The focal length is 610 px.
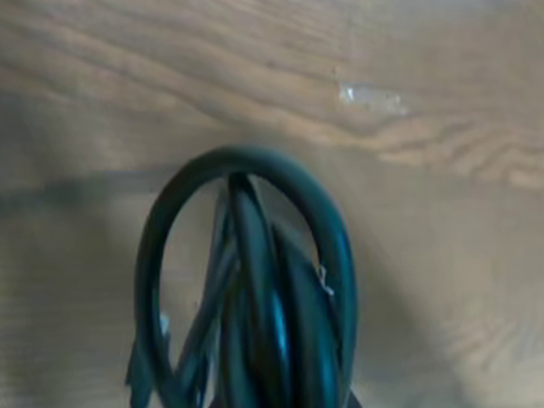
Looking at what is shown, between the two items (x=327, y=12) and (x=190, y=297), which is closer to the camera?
(x=190, y=297)

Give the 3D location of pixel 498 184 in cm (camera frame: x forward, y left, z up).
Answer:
(60.6, -23.0, 2.0)

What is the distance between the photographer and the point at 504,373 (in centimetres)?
57.3

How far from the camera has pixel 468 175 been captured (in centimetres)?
56.2

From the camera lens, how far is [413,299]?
1.560ft

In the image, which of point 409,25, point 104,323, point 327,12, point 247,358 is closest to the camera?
point 247,358

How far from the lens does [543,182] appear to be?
2.268 feet

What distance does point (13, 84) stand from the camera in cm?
26.9

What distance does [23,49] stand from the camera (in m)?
0.273

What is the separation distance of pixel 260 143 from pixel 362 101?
0.116 metres

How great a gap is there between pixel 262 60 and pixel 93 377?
0.698 feet

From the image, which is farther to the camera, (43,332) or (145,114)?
(145,114)

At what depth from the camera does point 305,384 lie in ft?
0.232

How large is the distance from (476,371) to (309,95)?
0.303 metres

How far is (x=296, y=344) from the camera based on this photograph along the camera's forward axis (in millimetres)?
72

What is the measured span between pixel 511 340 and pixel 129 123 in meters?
0.458

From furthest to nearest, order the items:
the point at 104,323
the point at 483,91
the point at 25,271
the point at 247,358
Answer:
the point at 483,91, the point at 104,323, the point at 25,271, the point at 247,358

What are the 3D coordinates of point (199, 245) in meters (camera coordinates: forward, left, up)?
(0.331, 0.039, -0.023)

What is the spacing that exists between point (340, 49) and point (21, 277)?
27.8 centimetres

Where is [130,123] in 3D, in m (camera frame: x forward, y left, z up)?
(0.309, 0.072, 0.041)

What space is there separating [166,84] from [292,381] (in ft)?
0.902

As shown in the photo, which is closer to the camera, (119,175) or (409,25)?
(119,175)

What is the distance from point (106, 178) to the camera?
0.296 metres
